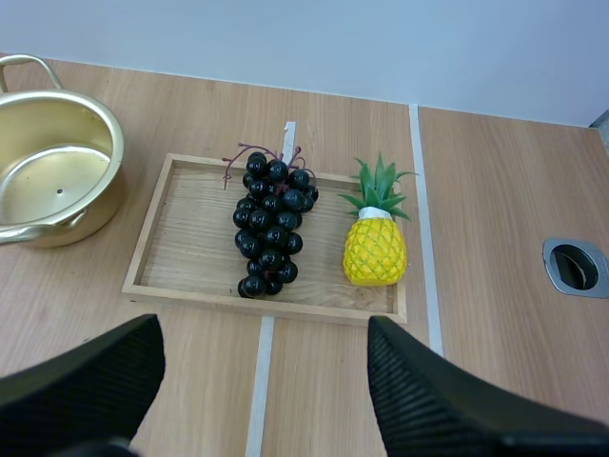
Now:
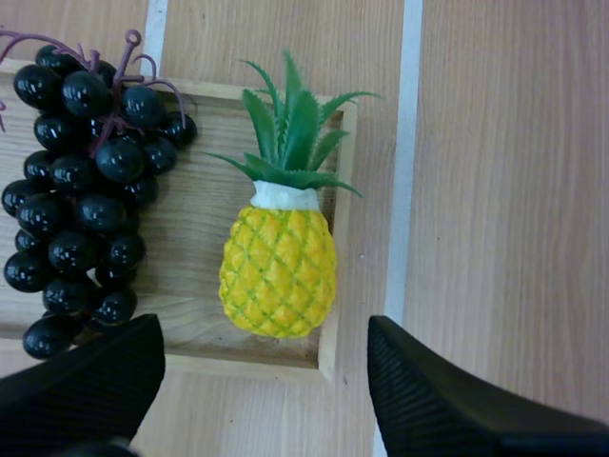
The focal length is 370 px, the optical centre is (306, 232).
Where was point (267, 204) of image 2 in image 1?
[372, 216]
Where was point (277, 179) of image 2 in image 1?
[375, 205]
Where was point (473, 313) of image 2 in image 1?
[477, 296]
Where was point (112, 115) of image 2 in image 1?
[282, 183]
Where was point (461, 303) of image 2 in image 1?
[469, 290]
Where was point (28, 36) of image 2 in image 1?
[252, 146]
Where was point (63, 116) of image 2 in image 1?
[263, 180]
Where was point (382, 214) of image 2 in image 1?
[416, 242]
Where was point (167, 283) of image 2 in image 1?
[303, 273]
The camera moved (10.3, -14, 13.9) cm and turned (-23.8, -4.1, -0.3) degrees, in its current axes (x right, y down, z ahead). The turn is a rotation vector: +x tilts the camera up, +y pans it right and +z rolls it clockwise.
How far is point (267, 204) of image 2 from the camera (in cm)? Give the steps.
Match in image 1: (372, 216)
Lens distortion: small
With the camera's turn undone = (372, 216) rotated by (23.8, 4.1, 0.3) degrees = (410, 48)
Parallax in y = 48 - 204 = -156 px
Pixels from centre = 48 - 232 = -184 px
Depth = (focal length × move down - pixels from centre × move ahead) / parallax = (370 × (-14) - (-184) × 13.9) / (-156) = (-5180 - (-2557.6)) / (-156) = -2622.4 / (-156) = 16.8 cm
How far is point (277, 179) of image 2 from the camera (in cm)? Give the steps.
Match in image 1: (375, 205)
Lens distortion: small
With the camera's turn undone = (375, 205) rotated by (23.8, 4.1, 0.3) degrees = (415, 34)
Parallax in y = 34 - 179 = -145 px
Pixels from centre = 34 - 232 = -198 px
Depth = (focal length × move down - pixels from centre × move ahead) / parallax = (370 × (-14) - (-198) × 13.9) / (-145) = (-5180 - (-2752.2)) / (-145) = -2427.8 / (-145) = 16.7 cm
